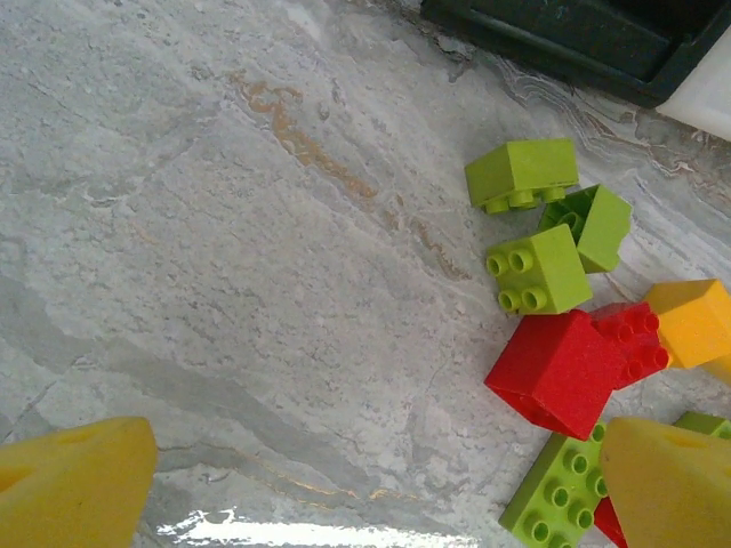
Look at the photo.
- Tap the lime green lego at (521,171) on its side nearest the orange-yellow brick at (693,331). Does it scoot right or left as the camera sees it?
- Left.
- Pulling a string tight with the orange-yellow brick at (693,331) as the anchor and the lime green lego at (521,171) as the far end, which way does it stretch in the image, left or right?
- Left.
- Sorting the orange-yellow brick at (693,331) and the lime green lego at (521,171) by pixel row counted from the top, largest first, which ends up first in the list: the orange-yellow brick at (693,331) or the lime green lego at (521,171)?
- The orange-yellow brick.
